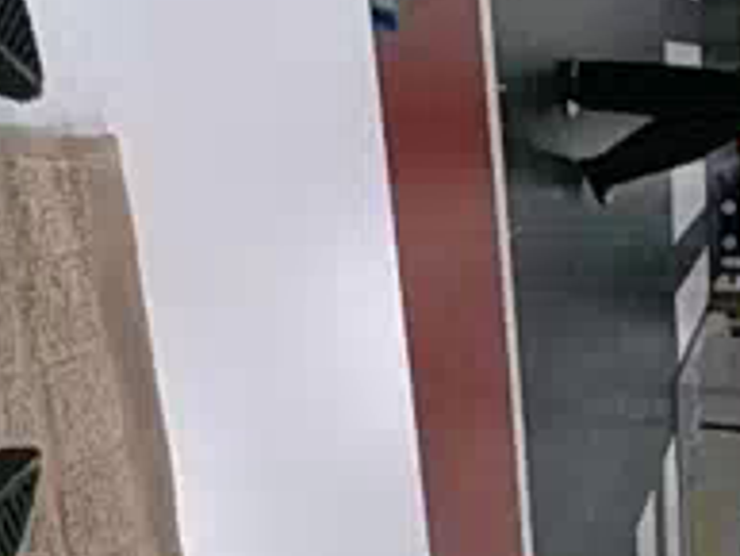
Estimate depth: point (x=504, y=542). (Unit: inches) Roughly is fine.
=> That's 118 inches.
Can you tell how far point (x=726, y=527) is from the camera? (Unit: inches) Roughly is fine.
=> 332 inches.
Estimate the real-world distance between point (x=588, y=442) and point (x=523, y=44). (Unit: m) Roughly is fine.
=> approx 1.93 meters
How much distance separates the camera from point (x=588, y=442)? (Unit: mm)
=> Its depth is about 3999 millimeters.
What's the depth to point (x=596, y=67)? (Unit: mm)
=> Estimated at 3822 millimeters.
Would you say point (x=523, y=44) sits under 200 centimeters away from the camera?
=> no
